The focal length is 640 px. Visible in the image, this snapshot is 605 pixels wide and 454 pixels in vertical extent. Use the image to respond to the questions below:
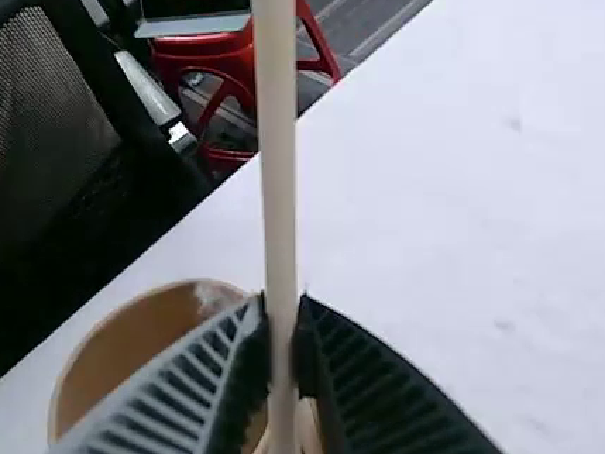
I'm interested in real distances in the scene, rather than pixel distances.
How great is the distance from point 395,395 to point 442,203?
318mm

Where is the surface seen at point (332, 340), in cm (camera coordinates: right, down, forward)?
(0.5, 2.1, 12.0)

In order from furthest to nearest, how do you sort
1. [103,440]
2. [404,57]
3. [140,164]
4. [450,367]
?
[140,164]
[404,57]
[450,367]
[103,440]

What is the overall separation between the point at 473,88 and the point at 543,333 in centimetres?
19.8

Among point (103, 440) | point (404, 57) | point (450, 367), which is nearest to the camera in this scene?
point (103, 440)

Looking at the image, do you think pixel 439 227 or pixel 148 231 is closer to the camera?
pixel 439 227

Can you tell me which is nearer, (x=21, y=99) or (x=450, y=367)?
(x=450, y=367)

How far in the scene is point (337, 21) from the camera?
1710mm

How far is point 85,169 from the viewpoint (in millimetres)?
645

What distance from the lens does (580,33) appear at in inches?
17.92

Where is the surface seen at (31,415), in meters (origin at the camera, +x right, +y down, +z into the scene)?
(-0.175, 0.121, 0.423)

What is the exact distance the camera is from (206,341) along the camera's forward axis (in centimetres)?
11.8

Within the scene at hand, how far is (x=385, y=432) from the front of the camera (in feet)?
0.32

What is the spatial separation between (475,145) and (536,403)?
0.18 m

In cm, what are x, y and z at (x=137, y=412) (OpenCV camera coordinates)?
(-2.5, 2.8, 10.0)

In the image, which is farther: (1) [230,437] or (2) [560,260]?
(2) [560,260]

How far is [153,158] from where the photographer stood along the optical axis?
26.03 inches

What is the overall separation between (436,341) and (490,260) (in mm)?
53

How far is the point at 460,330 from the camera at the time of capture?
337 millimetres

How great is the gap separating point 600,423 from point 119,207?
1.720 ft

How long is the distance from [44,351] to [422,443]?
1.328ft

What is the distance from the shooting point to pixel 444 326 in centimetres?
35.4

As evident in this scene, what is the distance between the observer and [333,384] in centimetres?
10.9
